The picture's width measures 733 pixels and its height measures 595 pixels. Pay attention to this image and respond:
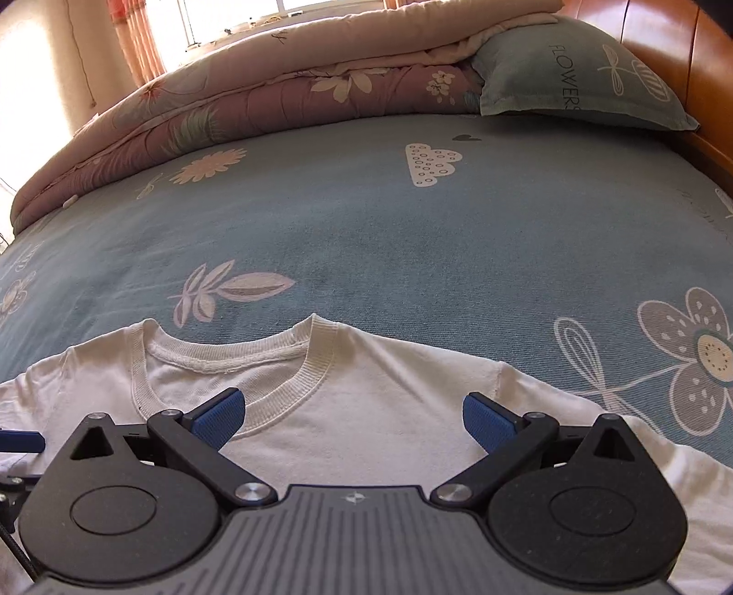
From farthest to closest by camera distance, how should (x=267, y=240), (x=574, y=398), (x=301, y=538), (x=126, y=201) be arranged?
(x=126, y=201), (x=267, y=240), (x=574, y=398), (x=301, y=538)

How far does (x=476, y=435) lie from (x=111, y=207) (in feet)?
2.38

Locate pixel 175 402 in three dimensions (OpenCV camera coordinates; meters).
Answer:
(-0.119, 0.058, 0.198)

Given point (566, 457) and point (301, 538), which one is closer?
point (301, 538)

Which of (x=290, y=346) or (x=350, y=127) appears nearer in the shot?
(x=290, y=346)

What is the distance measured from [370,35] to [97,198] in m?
0.72

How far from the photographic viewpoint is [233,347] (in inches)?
8.75

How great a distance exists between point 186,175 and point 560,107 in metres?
0.64

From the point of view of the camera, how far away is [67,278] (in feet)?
1.19

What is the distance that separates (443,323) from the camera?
211 mm

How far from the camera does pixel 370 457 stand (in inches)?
6.14

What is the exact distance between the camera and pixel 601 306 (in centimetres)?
19.6

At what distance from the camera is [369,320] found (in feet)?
0.73

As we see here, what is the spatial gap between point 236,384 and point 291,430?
4.9 cm

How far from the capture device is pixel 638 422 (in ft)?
0.44

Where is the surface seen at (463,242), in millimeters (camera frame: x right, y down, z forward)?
(87, -59, 262)

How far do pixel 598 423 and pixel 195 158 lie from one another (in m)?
0.74

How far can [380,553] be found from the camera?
43mm

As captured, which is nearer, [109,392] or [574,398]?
[574,398]

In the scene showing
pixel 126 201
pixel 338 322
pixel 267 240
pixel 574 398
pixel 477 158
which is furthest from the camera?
pixel 126 201

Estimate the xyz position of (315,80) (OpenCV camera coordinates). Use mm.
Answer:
(-79, -466, 559)

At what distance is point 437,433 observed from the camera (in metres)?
0.16

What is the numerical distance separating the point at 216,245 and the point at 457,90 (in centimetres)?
50.7
